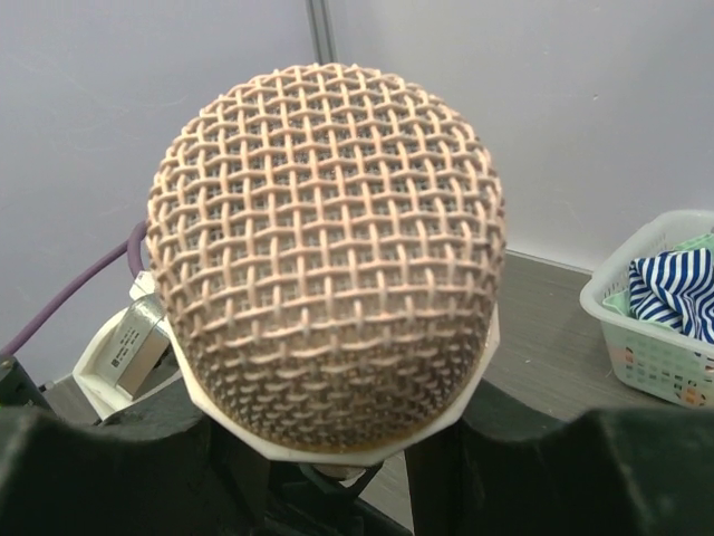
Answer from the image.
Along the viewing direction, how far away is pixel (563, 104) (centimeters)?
The depth is 65 cm.
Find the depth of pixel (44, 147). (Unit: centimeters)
63 cm or so.
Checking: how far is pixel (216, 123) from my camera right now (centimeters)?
Maybe 6 cm.
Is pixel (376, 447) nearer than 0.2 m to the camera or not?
yes
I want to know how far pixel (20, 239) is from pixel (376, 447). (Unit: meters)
approx 0.73 m
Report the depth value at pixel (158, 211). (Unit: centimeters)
Estimated at 6 cm.
